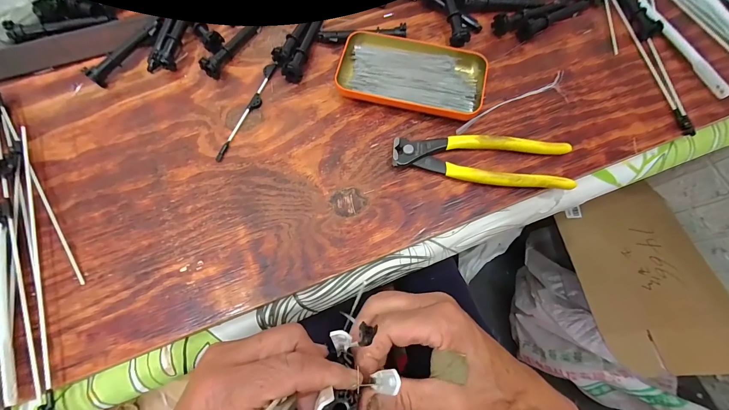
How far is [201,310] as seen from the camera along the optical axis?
25.9 cm

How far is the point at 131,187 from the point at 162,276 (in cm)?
9.4

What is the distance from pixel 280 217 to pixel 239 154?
78mm

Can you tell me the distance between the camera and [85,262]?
0.889 feet

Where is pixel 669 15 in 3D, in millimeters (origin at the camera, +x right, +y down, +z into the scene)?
(359, -223, 368)

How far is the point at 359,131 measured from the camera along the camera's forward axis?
31.1cm

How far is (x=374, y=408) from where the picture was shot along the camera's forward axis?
0.195 metres

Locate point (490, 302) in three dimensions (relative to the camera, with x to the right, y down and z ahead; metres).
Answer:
(0.408, 0.315, 1.013)

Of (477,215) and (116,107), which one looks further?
(116,107)

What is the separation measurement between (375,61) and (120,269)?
30.9 centimetres

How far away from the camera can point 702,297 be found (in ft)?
2.311

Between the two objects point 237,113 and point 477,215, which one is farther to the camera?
point 237,113

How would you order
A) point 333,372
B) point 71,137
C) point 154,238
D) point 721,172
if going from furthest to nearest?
1. point 721,172
2. point 71,137
3. point 154,238
4. point 333,372

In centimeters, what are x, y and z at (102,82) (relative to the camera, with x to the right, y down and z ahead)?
(-27.0, -12.6, 32.2)

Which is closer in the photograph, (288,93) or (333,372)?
(333,372)

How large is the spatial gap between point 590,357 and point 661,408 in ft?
0.659

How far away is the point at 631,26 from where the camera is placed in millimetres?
353

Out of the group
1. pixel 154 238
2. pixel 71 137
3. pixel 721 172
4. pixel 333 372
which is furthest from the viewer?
pixel 721 172

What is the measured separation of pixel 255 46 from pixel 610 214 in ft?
2.723

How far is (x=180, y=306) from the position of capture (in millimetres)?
258

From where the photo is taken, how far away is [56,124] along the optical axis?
316 millimetres

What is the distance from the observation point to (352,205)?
0.287 metres

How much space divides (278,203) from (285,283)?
2.83 inches
